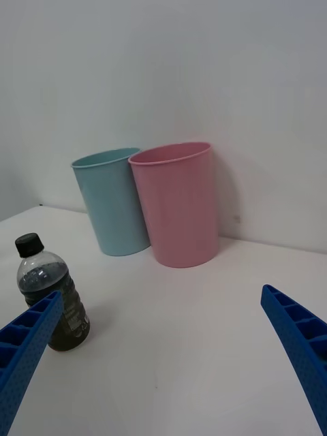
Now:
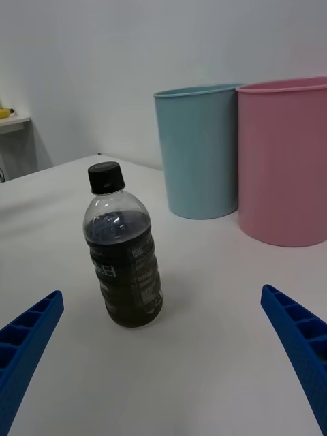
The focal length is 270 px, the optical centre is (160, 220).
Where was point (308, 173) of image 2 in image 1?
[185, 214]
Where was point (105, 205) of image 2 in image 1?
[32, 263]
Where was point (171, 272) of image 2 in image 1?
[98, 302]
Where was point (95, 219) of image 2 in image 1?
[24, 275]
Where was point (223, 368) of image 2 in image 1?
[131, 364]
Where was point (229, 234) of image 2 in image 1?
[145, 265]
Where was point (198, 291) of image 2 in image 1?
[118, 313]
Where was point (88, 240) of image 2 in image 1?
[22, 291]
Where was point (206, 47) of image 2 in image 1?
[112, 120]
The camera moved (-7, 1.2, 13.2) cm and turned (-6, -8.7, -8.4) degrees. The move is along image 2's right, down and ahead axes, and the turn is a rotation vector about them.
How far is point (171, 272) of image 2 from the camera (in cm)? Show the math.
Match in image 1: (98, 302)
Lens distortion: small
Corrected for the turn = (98, 302) rotated by (6, 8.7, 8.4) degrees = (132, 264)
Parallax in x = 132 - 171 = -39 px
Pixels from centre = 132 - 160 = -28 px
Depth = (focal length · move right - pixels from centre · move ahead) / parallax = (270 · (-7) - (-28) · 13.2) / (-39) = (-1890 - (-369.6)) / (-39) = -1520.4 / (-39) = 39.0 cm
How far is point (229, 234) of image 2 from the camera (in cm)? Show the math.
Match in image 1: (145, 265)
Lens distortion: small
Corrected for the turn = (145, 265) rotated by (6, 8.7, 8.4) degrees = (182, 237)
Parallax in x = 182 - 229 = -47 px
Pixels from centre = 182 - 160 = 22 px
Depth = (focal length · move right - pixels from centre · move ahead) / parallax = (270 · (-7) - 22 · 13.2) / (-47) = (-1890 - 290.4) / (-47) = -2180.4 / (-47) = 46.4 cm
